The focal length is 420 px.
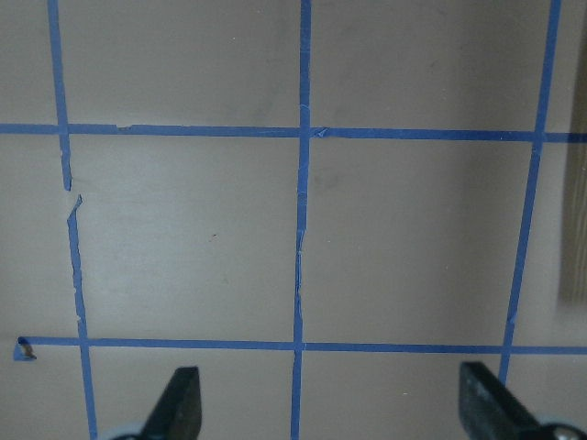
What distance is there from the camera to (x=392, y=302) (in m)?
0.471

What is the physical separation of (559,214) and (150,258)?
0.439m

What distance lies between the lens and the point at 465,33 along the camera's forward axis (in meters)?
0.407

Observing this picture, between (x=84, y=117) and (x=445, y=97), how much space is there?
361mm

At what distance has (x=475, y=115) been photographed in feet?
1.394

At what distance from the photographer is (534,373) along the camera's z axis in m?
0.491

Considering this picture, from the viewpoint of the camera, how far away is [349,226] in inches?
17.77

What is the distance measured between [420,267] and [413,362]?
116 millimetres

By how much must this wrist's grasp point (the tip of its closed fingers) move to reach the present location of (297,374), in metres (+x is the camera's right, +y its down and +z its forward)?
(-0.013, 0.122, 0.332)

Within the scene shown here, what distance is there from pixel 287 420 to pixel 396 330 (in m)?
0.171

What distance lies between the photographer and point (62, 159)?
43.5cm

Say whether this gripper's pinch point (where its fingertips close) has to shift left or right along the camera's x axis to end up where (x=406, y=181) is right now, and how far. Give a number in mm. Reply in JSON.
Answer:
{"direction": "right", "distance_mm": 101}

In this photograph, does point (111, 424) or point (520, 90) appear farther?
point (111, 424)

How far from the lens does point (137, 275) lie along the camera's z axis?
0.464m

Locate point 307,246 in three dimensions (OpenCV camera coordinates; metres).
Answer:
(0.009, 0.031, 0.456)

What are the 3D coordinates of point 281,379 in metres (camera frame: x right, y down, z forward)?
(-0.021, 0.188, 0.493)

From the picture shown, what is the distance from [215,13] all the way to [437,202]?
0.952 feet

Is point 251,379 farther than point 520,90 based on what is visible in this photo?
Yes

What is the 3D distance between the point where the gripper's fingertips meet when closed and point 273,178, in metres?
0.299

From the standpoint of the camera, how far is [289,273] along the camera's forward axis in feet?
1.520

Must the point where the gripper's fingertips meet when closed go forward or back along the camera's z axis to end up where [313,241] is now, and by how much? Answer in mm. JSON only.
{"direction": "forward", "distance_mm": 295}

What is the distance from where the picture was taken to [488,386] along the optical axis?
12.6 centimetres

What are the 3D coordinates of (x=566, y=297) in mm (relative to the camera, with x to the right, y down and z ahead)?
(297, 89, 469)

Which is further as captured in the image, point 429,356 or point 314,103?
point 429,356

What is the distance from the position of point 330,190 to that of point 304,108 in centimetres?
8.7
